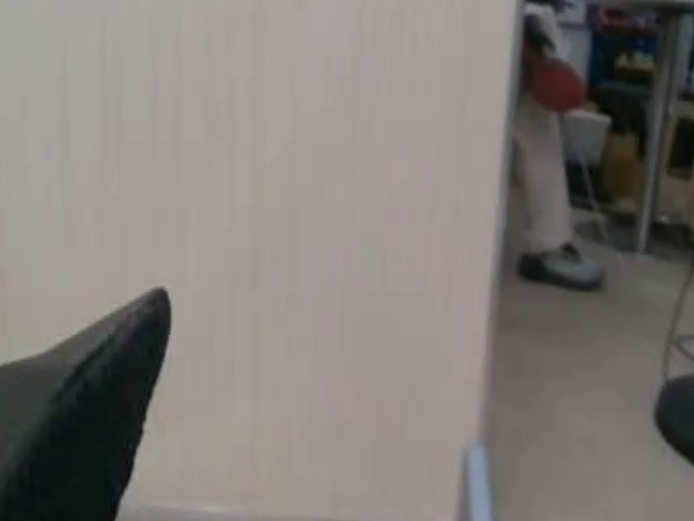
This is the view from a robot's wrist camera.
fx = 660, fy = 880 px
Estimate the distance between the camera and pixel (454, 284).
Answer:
Approximately 908 millimeters.
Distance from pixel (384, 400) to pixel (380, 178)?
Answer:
I'd say 246 millimeters.
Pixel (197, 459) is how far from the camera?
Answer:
Close to 982 millimeters.
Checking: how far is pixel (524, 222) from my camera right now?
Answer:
Around 2148 millimeters.
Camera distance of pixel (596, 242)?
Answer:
Maybe 2637 millimeters.
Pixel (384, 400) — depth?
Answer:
955 millimeters from the camera.
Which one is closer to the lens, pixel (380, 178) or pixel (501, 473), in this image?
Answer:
Pixel (380, 178) is nearer the lens.
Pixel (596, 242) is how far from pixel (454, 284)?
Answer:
My estimate is 1937 millimeters.
